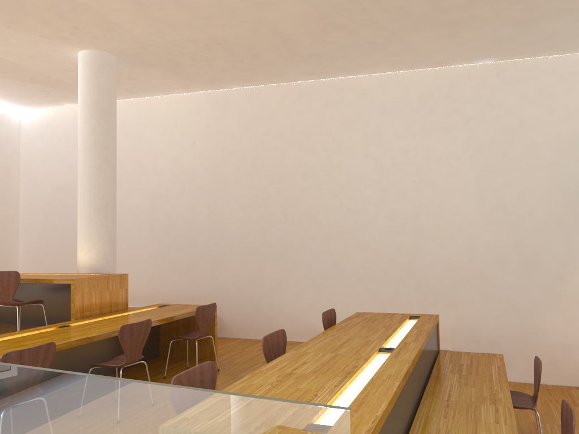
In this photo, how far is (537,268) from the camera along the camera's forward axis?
557 centimetres

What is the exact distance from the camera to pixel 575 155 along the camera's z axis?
5487 millimetres

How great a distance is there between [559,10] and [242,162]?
406 cm

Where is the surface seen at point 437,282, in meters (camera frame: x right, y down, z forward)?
(1.75, 0.77, 5.94)

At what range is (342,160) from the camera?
6.42 m

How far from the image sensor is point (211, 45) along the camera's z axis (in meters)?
5.63

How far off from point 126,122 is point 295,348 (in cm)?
563

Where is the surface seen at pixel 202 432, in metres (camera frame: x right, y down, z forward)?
(-0.30, 0.74, 1.72)

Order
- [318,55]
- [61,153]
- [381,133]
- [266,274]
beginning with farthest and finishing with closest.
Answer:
[61,153] → [266,274] → [381,133] → [318,55]

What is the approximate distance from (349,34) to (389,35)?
0.41 m

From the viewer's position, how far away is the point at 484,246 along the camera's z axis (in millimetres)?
5777

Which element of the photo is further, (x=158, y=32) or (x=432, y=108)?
(x=432, y=108)

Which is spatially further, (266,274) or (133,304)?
(133,304)

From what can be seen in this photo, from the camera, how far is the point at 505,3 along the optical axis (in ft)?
14.7

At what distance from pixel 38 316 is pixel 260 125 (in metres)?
3.63

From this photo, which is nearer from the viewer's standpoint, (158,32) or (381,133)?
(158,32)

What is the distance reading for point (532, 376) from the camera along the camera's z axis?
5539mm

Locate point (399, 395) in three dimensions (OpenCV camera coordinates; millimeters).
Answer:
(532, 866, 2427)

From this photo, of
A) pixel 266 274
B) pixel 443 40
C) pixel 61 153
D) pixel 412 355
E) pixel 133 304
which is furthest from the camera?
pixel 61 153

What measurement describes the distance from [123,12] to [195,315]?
3042mm

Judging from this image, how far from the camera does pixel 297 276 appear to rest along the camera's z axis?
6571 mm

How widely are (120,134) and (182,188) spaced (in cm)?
143

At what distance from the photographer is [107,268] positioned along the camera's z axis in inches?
225
